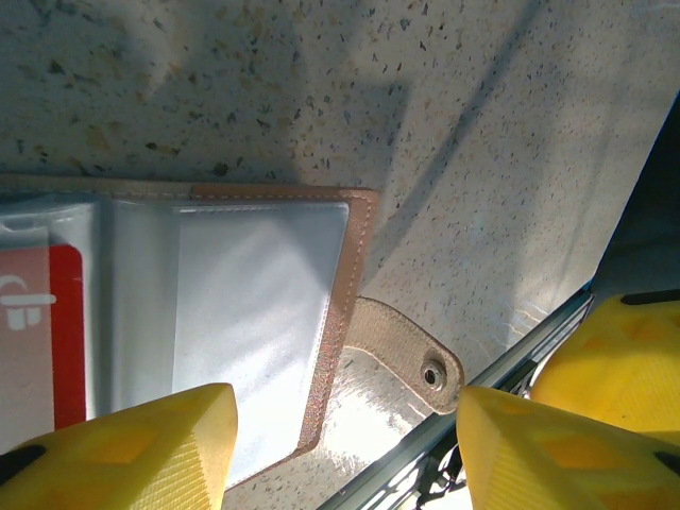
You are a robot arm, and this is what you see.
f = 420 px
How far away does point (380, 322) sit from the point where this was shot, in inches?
The depth is 5.9 inches.
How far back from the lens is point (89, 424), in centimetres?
7.0 centimetres.
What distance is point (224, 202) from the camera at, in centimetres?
The depth is 9.2 centimetres.
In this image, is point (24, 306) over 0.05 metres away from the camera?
yes
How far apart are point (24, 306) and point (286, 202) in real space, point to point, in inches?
The distance is about 2.2 inches.
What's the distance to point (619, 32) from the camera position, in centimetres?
Roughly 24.7 centimetres.
